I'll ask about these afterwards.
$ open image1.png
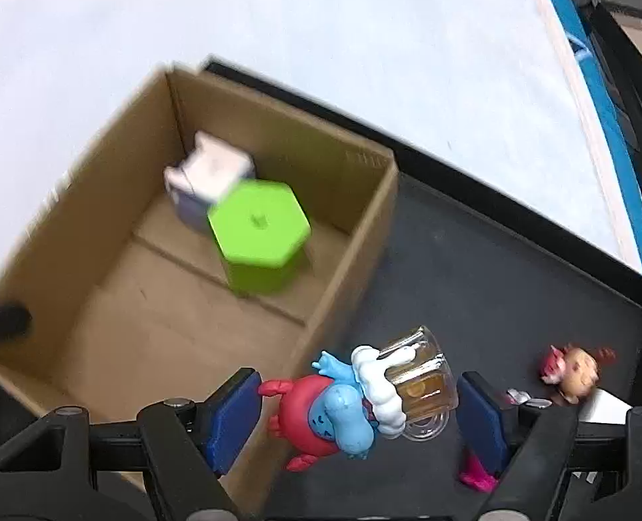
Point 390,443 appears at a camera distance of 294 millimetres.
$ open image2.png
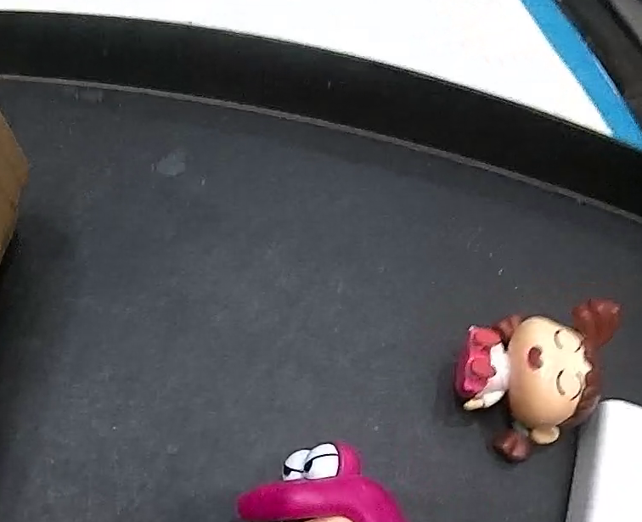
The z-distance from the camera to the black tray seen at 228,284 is 194 millimetres.
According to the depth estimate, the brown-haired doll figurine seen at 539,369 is 163 millimetres from the camera.
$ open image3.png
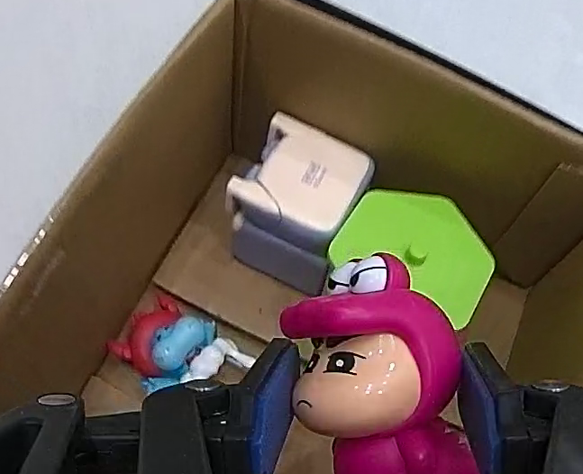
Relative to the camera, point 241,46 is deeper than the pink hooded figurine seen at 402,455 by 106 millimetres.
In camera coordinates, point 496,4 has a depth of 364 millimetres.
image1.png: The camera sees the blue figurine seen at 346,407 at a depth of 123 millimetres.
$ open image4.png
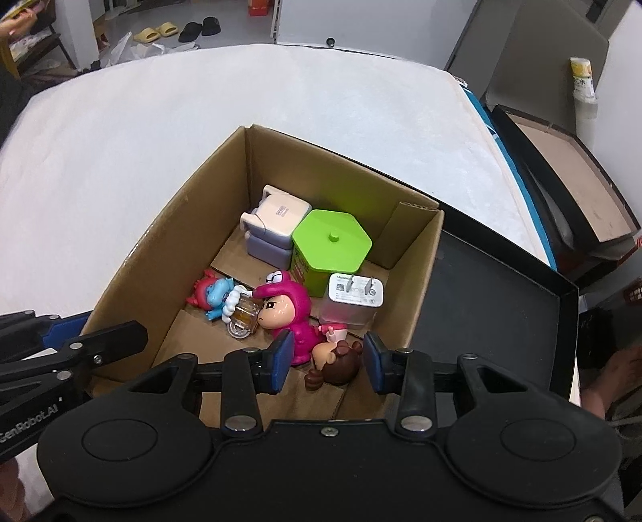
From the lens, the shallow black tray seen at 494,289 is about 285 millimetres away.
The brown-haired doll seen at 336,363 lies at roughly 193 millimetres from the camera.
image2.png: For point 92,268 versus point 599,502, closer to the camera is point 599,502.
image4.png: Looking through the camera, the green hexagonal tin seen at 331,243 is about 207 millimetres away.
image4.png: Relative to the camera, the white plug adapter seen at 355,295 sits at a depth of 192 millimetres.
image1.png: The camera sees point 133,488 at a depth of 268 millimetres.
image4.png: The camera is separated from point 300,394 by 206 millimetres.
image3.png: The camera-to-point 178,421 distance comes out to 89 millimetres.
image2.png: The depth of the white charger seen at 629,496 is 158 millimetres.
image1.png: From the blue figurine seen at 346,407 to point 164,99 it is 233 millimetres.
